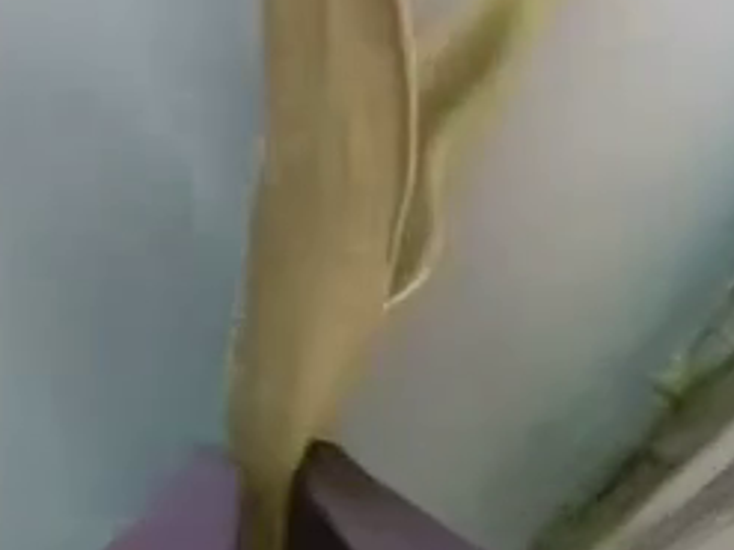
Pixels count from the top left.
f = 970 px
3 inches: is the pale green stem at (319, 191) farther than that from the camera? Answer yes or no.
yes
In this picture, how far from the camera is point (283, 408) in inches?
4.2
depth from camera for point (84, 63)
Give it in inches.
4.5
distance camera point (488, 93)
Give it in inches.
5.1
what depth is point (197, 295) at
Give it in inches.
4.6
Where along the depth axis is point (346, 331), counting from the camera in inches?
4.4
